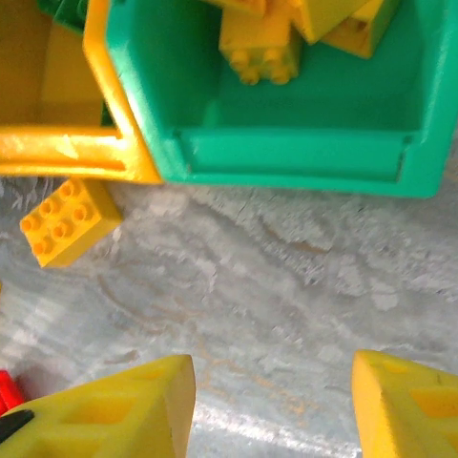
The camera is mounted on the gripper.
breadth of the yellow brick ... 4 centimeters.
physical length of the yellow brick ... 5 centimeters.
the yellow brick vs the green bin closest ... The green bin.
